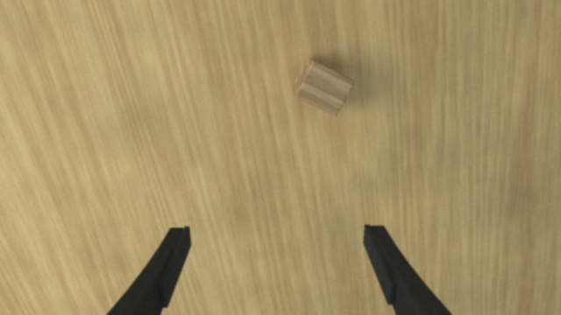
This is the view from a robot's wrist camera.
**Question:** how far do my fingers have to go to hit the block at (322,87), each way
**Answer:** It's 2.7 cm to the right, 4.3 cm up and 9.4 cm forward.

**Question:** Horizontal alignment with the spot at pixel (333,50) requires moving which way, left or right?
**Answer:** Going by the photo, right.

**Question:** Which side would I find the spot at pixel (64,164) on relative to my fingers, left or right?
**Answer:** Confirmed: left.

